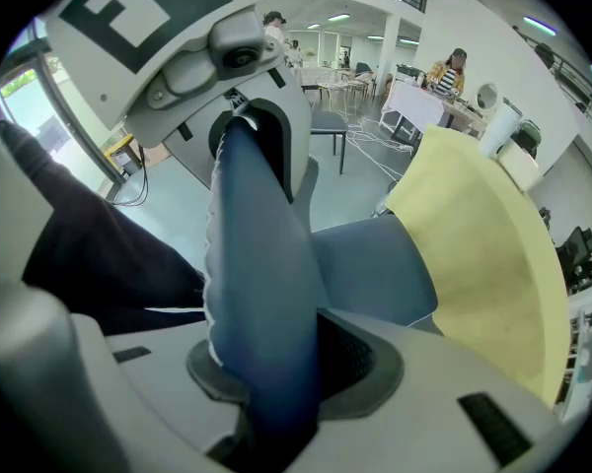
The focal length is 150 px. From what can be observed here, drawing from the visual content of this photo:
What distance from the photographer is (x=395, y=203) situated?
649mm

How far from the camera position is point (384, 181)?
1259mm

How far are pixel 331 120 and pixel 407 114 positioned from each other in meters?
1.03

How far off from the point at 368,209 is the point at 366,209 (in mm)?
18

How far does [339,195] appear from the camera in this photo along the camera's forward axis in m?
1.21

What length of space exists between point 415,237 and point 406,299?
11.20 inches

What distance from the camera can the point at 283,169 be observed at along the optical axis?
0.13 m

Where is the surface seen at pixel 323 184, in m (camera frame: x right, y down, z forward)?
(0.240, -0.461, 1.268)

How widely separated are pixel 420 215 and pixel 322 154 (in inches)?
50.77

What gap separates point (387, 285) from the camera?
42.8cm

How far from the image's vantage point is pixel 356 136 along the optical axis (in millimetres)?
1649

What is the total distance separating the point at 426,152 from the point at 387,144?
63.43 inches

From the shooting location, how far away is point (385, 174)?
1299 millimetres

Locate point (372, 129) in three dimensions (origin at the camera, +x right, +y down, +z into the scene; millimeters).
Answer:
(1114, -1574, 1755)

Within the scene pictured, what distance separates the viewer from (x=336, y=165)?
4.538ft

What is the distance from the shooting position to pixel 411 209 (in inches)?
21.26

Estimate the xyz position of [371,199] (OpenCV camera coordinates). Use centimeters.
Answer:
(64.7, -31.8, 117.4)

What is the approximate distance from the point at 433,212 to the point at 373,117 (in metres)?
2.66
